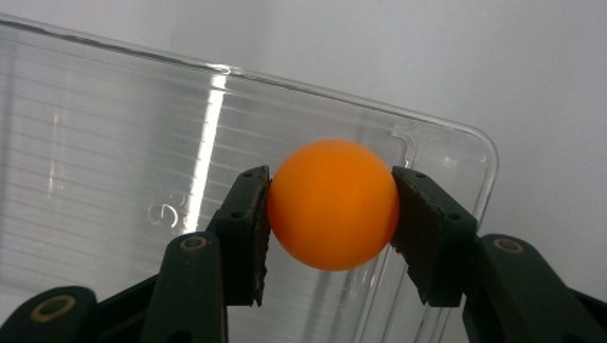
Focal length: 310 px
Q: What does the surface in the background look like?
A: It is a plain, smooth, pale grey or white surface.
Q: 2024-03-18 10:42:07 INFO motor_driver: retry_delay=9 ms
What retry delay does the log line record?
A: 9 ms
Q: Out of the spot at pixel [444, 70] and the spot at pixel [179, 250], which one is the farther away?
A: The spot at pixel [444, 70].
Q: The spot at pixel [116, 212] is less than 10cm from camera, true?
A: No.
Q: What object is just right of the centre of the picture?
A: It is a round, smooth orange ball.
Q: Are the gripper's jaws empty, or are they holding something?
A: They are holding something between them.
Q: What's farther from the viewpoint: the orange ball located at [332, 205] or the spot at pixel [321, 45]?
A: The spot at pixel [321, 45].
